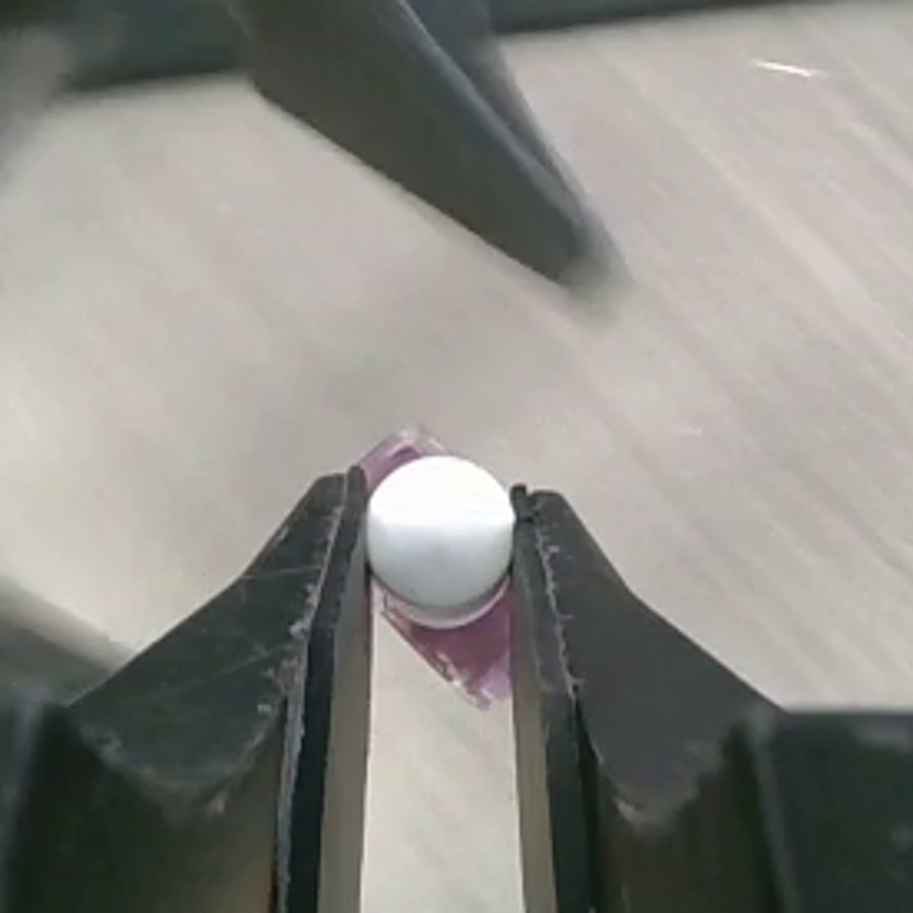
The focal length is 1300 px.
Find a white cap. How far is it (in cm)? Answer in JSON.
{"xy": [441, 521], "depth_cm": 12.8}
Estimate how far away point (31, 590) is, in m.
0.439
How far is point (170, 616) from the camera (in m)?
0.437
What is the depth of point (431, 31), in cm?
15.9
